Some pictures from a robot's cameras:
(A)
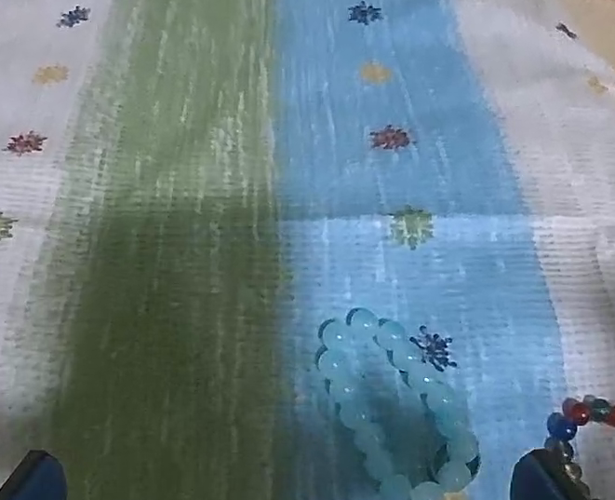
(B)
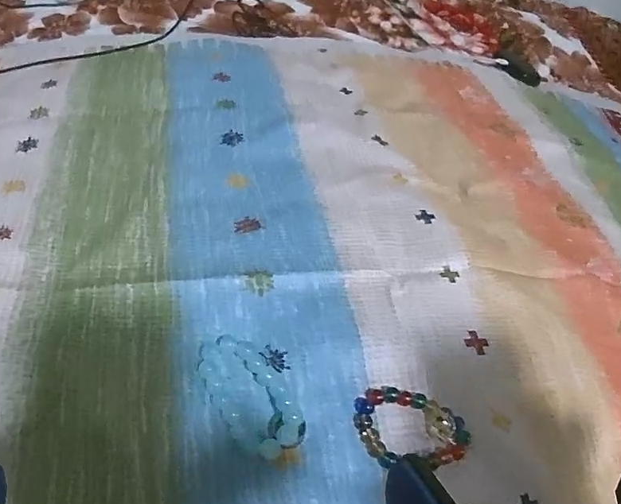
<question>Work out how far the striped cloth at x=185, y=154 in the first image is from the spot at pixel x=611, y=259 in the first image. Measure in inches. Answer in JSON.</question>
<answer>{"result_in": 8.3}</answer>
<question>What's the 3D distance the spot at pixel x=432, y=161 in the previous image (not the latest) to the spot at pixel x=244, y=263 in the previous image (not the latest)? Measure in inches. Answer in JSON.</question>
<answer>{"result_in": 4.2}</answer>
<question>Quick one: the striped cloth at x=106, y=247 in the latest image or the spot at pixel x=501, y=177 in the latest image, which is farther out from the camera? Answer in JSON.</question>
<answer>{"result": "spot at pixel x=501, y=177 in the latest image"}</answer>
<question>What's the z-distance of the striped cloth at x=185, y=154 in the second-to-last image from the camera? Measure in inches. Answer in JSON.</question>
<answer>{"result_in": 10.7}</answer>
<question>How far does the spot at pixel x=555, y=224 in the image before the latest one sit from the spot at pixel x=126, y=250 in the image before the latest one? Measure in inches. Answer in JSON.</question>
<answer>{"result_in": 7.8}</answer>
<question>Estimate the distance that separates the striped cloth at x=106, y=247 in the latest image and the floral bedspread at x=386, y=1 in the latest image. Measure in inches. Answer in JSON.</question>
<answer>{"result_in": 26.5}</answer>
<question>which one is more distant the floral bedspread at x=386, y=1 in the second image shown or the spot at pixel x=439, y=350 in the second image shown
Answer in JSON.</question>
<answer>{"result": "floral bedspread at x=386, y=1 in the second image shown"}</answer>
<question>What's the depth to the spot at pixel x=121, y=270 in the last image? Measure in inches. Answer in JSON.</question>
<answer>{"result_in": 12.3}</answer>
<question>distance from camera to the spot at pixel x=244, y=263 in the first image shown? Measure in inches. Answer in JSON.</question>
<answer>{"result_in": 9.4}</answer>
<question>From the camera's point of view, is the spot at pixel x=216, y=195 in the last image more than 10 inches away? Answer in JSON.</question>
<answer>{"result": true}</answer>
